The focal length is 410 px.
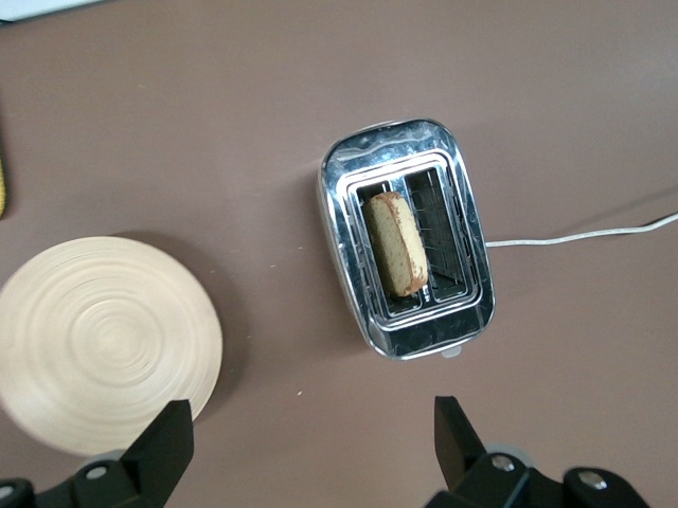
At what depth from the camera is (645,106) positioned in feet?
2.024

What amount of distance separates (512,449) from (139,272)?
62.2 centimetres

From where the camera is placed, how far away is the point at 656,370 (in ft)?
2.165

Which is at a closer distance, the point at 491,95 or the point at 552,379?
the point at 491,95

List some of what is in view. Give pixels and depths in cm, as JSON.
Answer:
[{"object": "toaster", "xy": [355, 266], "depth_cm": 42.1}]

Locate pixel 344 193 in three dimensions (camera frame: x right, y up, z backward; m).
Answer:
(0.003, 0.063, -0.411)

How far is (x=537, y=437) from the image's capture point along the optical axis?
2.134 ft

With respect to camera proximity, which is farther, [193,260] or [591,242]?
[591,242]

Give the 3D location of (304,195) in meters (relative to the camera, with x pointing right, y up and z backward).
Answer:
(-0.052, 0.085, -0.580)

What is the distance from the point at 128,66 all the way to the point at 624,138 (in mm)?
723

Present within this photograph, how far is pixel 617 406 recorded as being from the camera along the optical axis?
659 mm

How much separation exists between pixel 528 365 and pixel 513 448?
0.448 ft

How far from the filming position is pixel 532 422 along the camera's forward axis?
2.124 feet

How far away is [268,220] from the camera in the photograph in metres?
0.580

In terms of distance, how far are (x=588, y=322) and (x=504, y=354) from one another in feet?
0.474

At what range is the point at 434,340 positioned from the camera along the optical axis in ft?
1.430

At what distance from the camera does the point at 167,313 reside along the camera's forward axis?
22.04 inches

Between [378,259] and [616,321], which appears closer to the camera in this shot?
[378,259]
